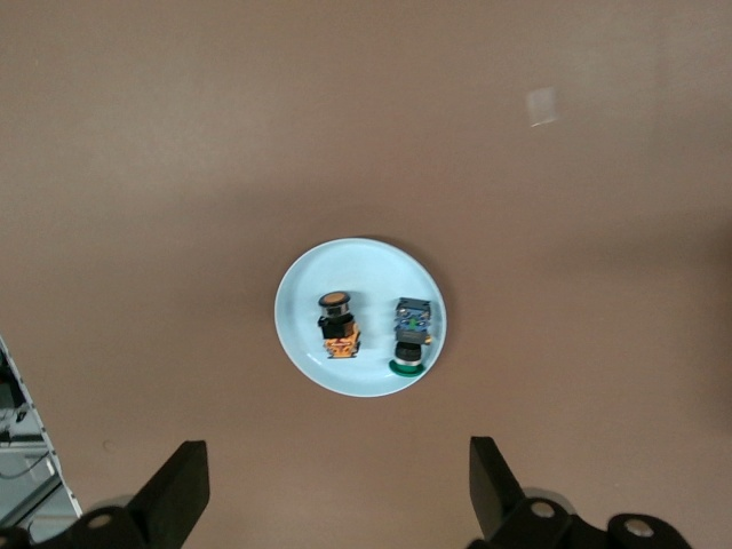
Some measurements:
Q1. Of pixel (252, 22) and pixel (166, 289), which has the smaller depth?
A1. Pixel (252, 22)

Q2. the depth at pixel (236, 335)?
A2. 517 millimetres

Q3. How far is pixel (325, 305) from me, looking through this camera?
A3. 454 millimetres

